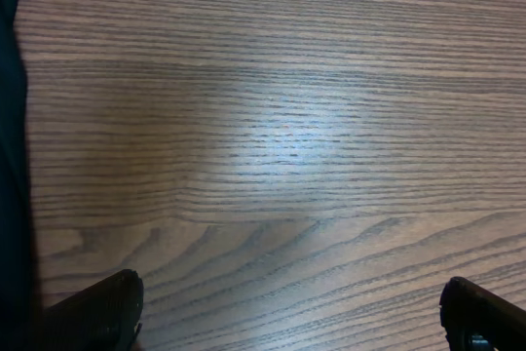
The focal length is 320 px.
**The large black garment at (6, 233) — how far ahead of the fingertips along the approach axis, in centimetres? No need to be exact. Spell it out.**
five centimetres

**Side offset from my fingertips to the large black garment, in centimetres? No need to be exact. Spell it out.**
fourteen centimetres to the left

